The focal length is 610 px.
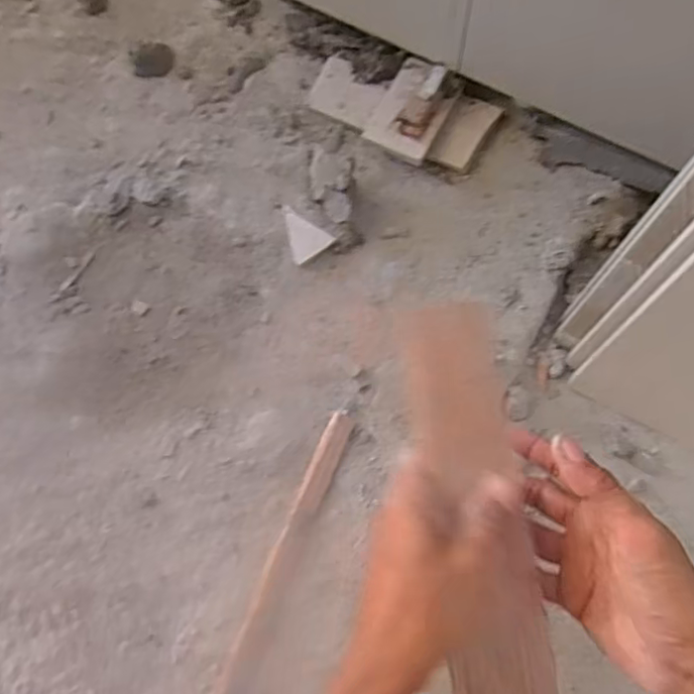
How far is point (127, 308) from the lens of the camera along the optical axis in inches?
20.51

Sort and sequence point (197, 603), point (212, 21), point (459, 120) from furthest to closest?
point (212, 21)
point (459, 120)
point (197, 603)

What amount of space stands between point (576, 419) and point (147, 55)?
1.620 feet

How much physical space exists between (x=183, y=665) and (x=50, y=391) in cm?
23.9

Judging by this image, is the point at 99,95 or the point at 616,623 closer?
the point at 616,623

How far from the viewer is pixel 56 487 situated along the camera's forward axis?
491 millimetres

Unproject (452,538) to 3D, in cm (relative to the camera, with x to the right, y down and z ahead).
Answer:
(5.4, 9.8, 31.2)

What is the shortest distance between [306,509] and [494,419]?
163mm

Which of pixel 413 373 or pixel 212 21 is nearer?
pixel 413 373

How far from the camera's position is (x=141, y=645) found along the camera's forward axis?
0.46 m

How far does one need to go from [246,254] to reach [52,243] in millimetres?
168

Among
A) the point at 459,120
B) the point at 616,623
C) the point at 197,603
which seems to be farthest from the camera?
the point at 459,120

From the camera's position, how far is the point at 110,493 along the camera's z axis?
0.49m

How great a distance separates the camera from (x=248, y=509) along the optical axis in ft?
1.56

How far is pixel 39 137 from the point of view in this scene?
56.0cm

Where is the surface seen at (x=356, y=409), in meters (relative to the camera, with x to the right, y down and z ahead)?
(0.008, 0.049, 0.480)

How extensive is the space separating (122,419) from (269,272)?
0.556ft

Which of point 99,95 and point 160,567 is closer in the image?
point 160,567

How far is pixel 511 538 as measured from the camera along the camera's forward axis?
33.7 centimetres

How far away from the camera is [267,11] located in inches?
22.37

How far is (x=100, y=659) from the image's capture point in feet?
1.51

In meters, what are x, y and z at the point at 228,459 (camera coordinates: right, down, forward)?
(-0.093, 0.089, 0.484)

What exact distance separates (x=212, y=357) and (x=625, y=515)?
336mm
